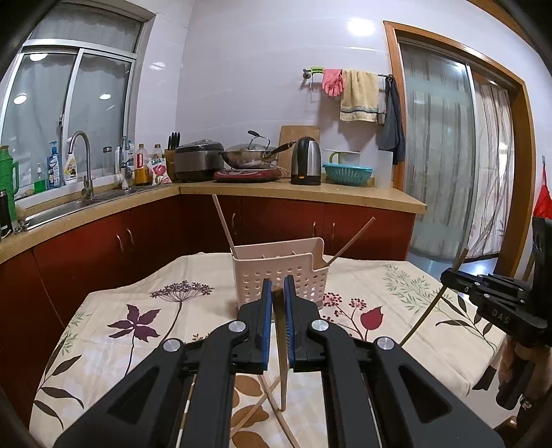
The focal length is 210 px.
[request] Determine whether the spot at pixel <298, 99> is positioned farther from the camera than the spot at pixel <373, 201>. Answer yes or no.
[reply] Yes
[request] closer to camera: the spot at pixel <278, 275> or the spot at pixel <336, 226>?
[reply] The spot at pixel <278, 275>
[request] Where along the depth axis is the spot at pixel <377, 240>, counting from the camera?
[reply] Approximately 792 mm
